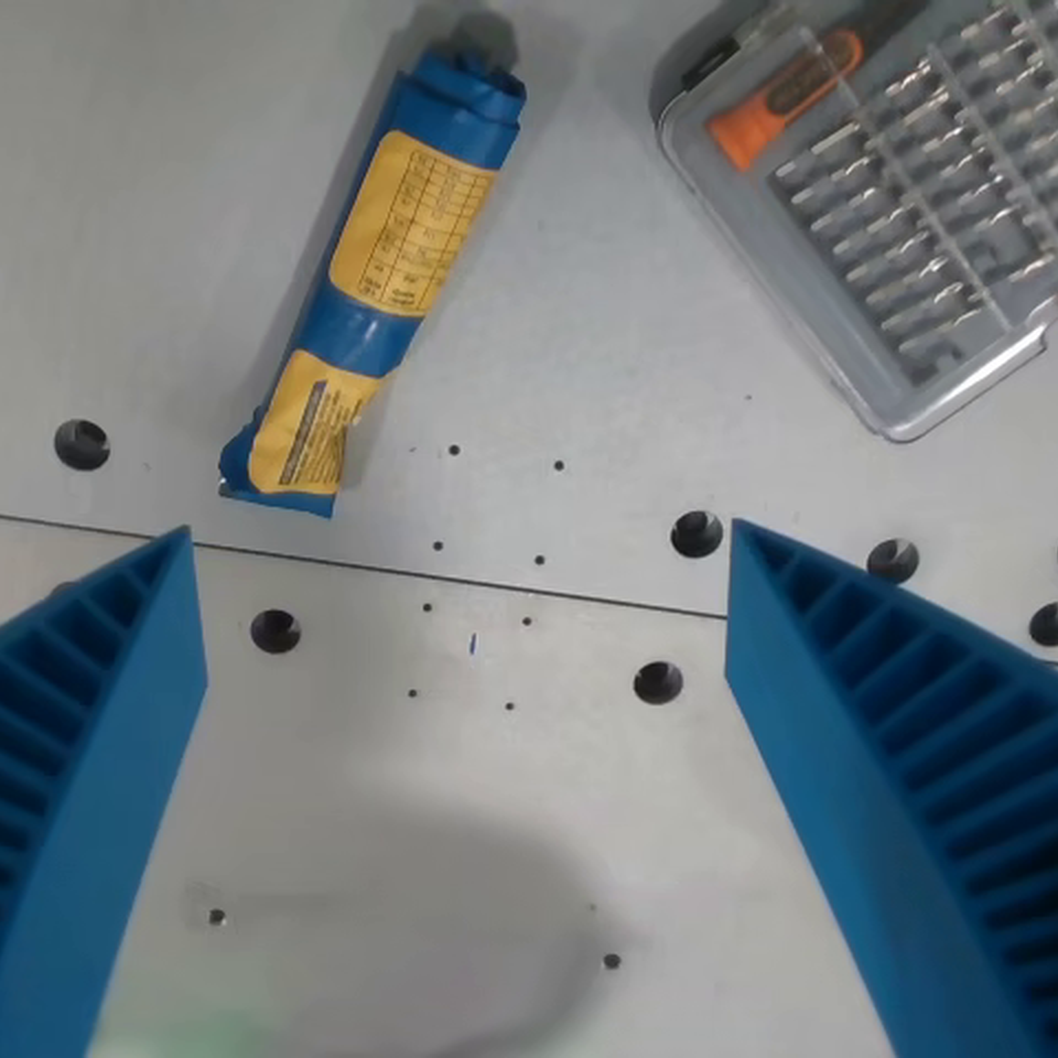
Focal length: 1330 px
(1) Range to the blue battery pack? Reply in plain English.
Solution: Around 37.1 centimetres.
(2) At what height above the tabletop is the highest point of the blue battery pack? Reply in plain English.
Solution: It reaches 3.5 centimetres.
